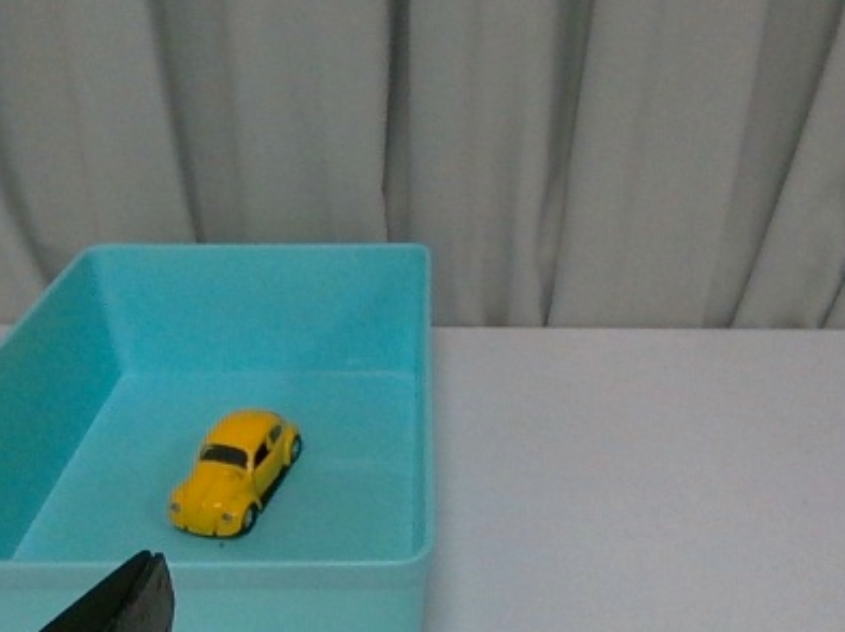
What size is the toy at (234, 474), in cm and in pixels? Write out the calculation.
True size ≈ 8.1 cm
Edge pixels: (198, 535), (272, 411)
Size in pixels = sqrt((272 - 198)^2 + (535 - 411)^2) = 144 px
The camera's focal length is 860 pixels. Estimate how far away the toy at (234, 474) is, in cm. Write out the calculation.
Distance from the camera = focal length * true size / size in pixels = 860 * 8.1 / 144 = 48.4 cm
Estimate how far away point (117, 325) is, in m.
0.604
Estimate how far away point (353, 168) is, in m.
0.598
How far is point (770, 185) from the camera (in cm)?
62.8
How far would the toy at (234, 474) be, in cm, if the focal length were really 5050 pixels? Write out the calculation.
Distance from the camera = focal length * true size / size in pixels = 5050 * 8.1 / 144 = 284.1 cm
